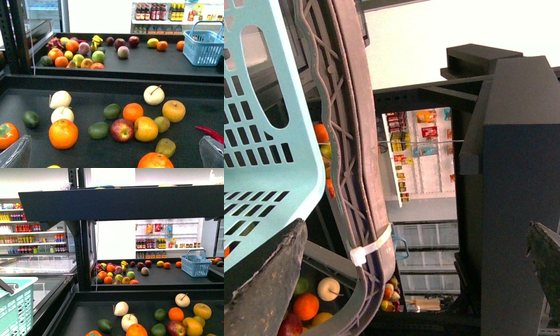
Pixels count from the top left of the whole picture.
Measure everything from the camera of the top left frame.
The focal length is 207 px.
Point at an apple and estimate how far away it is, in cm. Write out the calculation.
Position in the image: (122, 130)
Endpoints: (110, 130), (133, 130)
Apparent size = 133 - 110 = 23 px
True size ≈ 8.0 cm
Depth = focal length × true size / apparent size = 207 × 8.0 / 23 = 72.0 cm
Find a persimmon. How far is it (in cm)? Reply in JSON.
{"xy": [4, 135], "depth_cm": 67.2}
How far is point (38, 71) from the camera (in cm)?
111.3
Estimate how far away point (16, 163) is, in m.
0.08
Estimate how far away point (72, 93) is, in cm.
103.2
